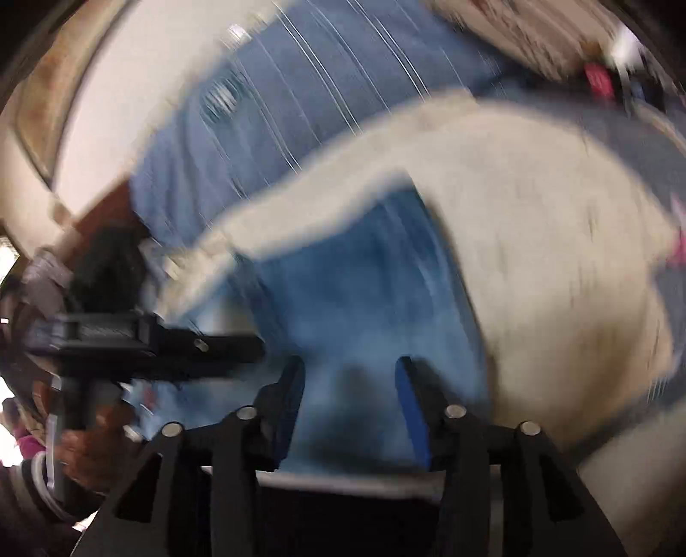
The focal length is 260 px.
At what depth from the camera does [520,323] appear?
0.105 metres

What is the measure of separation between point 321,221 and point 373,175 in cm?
7.9

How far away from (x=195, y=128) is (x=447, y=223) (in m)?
0.704

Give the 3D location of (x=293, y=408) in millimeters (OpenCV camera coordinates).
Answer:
(-22, 47, 97)

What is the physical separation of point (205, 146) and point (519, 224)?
70.9 cm

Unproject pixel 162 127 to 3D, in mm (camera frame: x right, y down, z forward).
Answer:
(-563, -503, 535)

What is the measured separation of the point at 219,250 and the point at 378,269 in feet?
1.683

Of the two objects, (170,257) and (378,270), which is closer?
(378,270)

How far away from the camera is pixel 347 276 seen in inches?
6.44

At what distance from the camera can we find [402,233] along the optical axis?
15.1 cm

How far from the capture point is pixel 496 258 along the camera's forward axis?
0.129 m

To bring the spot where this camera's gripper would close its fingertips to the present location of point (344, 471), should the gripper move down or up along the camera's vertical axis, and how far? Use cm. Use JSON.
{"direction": "down", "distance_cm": 5.4}

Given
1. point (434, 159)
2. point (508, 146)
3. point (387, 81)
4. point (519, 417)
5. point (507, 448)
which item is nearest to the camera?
point (507, 448)

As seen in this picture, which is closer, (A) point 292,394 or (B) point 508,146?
(A) point 292,394

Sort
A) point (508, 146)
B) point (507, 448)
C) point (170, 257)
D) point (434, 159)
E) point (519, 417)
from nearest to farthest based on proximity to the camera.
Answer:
point (507, 448) → point (519, 417) → point (508, 146) → point (434, 159) → point (170, 257)

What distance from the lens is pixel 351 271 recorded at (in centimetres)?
16.3

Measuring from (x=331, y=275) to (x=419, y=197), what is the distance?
0.076 meters

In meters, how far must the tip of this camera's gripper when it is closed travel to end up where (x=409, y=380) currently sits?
0.038

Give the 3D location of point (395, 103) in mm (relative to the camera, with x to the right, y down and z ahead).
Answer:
(91, -360, 404)

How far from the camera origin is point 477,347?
112mm

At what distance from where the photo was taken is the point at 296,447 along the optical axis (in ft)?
0.437

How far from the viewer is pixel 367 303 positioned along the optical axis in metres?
0.155

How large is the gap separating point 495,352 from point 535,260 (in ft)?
0.180

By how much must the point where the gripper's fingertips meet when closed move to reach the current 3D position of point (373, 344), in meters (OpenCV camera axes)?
(0.013, -0.007, 0.015)

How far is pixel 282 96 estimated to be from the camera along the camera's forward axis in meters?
0.444

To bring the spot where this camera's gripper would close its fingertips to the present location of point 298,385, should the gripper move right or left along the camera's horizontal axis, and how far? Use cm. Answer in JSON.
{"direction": "left", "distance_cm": 2.3}

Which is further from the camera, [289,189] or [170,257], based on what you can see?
[170,257]
